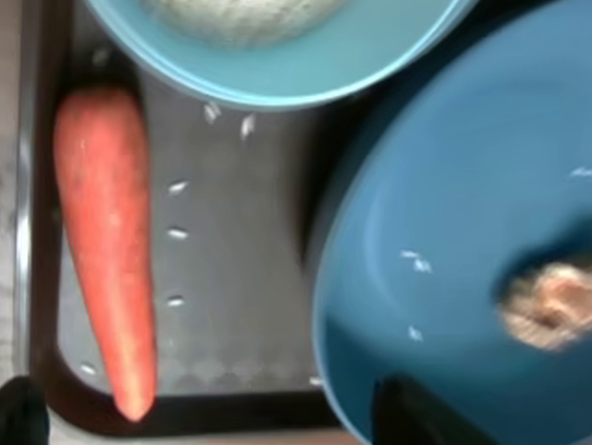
Prompt: Depth of the rounded brown serving tray at pixel <244, 349> from the viewer, in cm?
Response: 25.5 centimeters.

Prompt: Tell me the distance from the viewpoint to the surface at <563, 50>. Report lengths in cm.
Response: Looks like 22.5 centimeters.

Prompt: How far is the surface at <166, 438> from where the picture was taken, in cm?
Response: 25.6 centimeters or so.

Prompt: how far the surface at <318, 312> from the rounded brown serving tray at pixel <244, 349>
Report lengths in cm.
Response: It's about 6.9 centimeters.

Prompt: From where the camera sits, does the surface at <318, 312> lie nearer than the surface at <305, 373>? True or false?
Response: true

Prompt: Say the depth of the surface at <270, 266>. Report lengths in cm.
Response: Maybe 23.9 centimeters.

Prompt: Hey, which is nearer the camera, the surface at <301, 259> or the surface at <236, 15>?
Response: The surface at <236, 15> sits closer.

Prompt: Give an estimate of the distance between the surface at <270, 266> and the surface at <563, 50>. Report lengths in cm.
Response: Somewhere around 13.2 centimeters.

